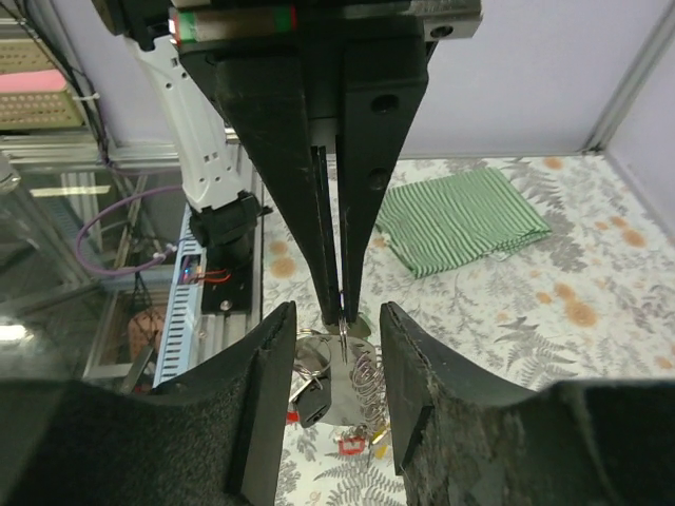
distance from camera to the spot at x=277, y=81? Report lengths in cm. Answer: 10
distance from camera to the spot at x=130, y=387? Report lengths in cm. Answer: 51
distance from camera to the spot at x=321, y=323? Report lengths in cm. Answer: 58
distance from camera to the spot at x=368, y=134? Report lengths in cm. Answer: 12
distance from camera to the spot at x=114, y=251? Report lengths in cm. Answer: 65
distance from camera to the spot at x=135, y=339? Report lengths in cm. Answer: 55
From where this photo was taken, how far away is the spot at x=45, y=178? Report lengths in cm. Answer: 74
